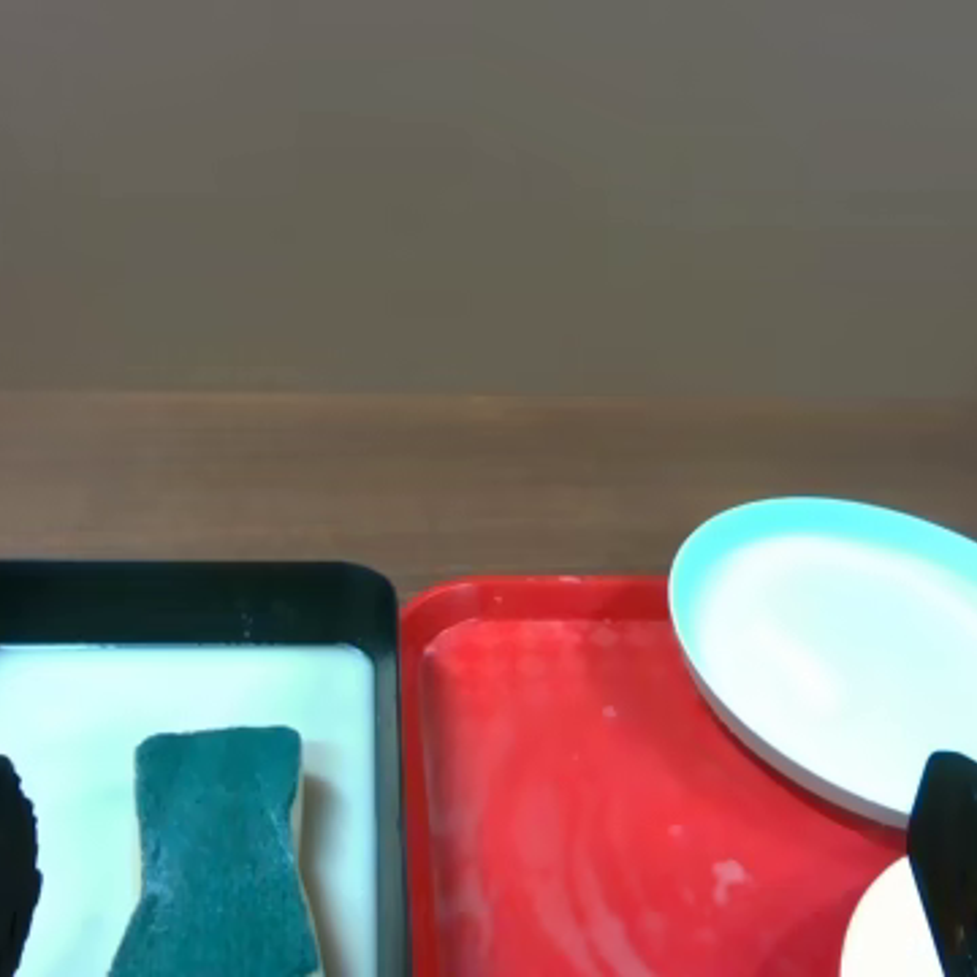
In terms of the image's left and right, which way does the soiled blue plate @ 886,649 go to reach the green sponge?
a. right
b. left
b.

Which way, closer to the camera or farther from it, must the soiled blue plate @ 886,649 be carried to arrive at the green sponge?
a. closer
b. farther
a.

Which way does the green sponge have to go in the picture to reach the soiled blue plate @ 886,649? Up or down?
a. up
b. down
a.

